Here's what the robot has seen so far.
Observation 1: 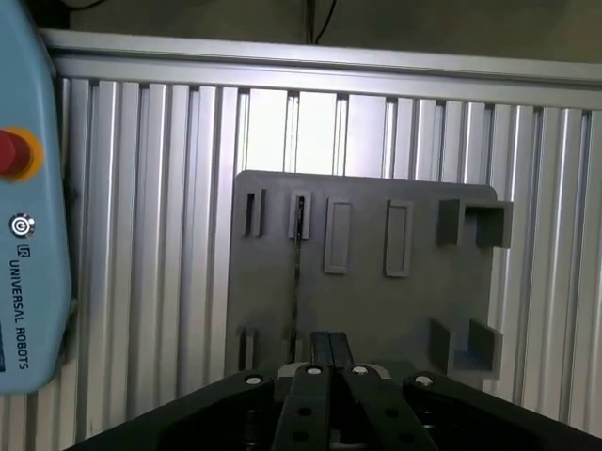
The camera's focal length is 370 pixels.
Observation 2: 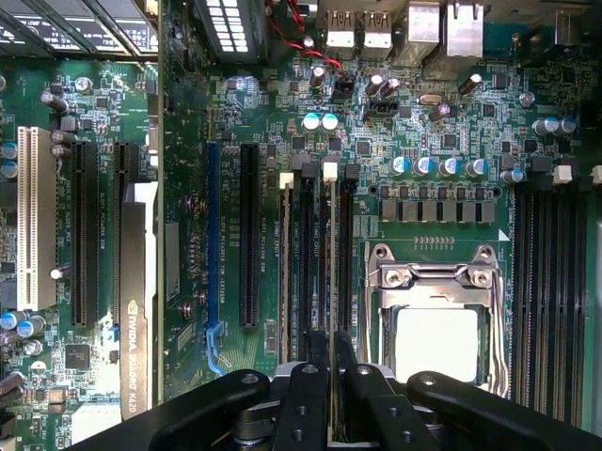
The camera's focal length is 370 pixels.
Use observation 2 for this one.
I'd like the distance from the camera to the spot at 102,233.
185 mm
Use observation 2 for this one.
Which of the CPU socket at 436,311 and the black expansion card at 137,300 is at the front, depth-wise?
the black expansion card
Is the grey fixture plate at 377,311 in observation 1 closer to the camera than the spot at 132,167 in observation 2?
no
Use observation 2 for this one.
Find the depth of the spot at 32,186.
169 mm
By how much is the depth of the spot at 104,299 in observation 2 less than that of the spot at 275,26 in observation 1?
970 mm
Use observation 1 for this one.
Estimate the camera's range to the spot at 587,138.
302 mm
